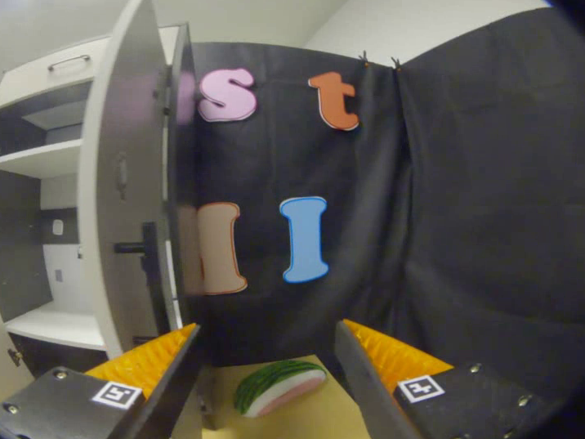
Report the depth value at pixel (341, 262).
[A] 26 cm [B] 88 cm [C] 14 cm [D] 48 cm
B
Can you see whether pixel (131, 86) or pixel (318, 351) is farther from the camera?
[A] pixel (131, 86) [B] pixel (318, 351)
B
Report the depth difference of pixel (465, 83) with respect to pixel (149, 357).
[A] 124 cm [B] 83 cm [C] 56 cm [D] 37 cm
C
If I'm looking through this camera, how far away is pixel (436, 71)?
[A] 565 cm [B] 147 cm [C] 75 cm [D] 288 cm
C
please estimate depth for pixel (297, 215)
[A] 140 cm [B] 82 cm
B
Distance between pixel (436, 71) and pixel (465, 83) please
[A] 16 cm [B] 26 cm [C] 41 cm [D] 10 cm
A
